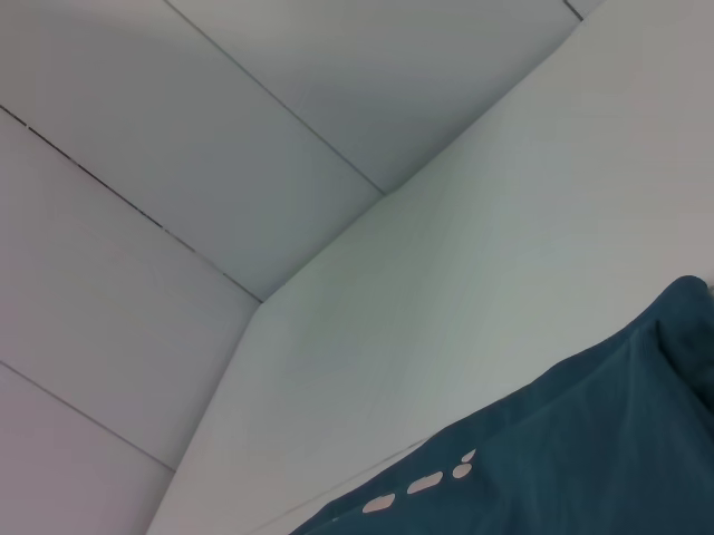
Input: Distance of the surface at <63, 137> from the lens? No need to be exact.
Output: The surface at <63, 137> sits about 1.08 m away.
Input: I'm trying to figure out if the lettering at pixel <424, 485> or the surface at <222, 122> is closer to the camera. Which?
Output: It looks like the lettering at pixel <424, 485> is nearer.
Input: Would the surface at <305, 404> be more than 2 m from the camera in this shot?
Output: No.
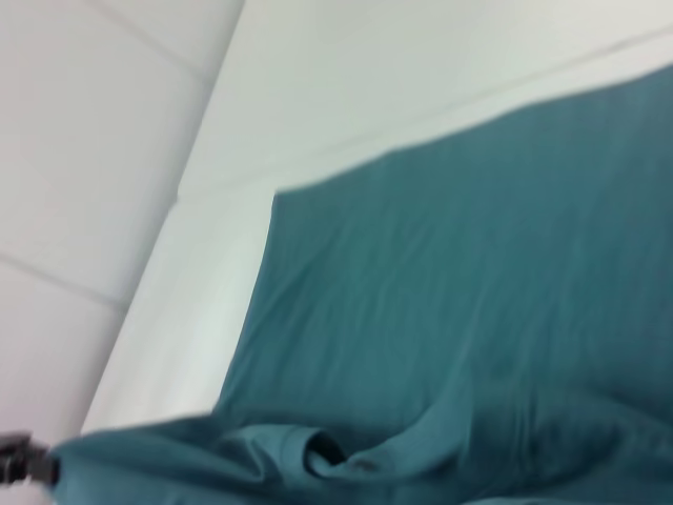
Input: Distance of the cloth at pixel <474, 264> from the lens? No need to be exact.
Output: The cloth at pixel <474, 264> sits about 0.45 m away.
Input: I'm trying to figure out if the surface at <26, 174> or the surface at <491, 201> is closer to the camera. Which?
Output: It looks like the surface at <491, 201> is nearer.
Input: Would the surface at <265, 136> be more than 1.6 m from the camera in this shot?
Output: No.
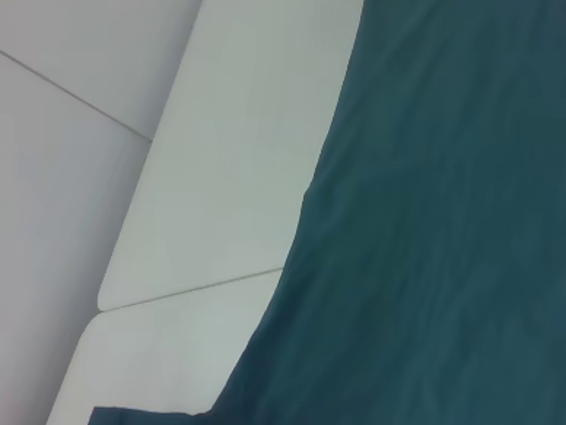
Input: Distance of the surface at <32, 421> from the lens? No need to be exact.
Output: The surface at <32, 421> sits about 0.86 m away.
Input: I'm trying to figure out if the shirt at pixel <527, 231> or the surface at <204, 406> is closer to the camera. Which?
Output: It looks like the shirt at pixel <527, 231> is nearer.
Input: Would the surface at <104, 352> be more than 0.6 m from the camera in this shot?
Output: Yes.
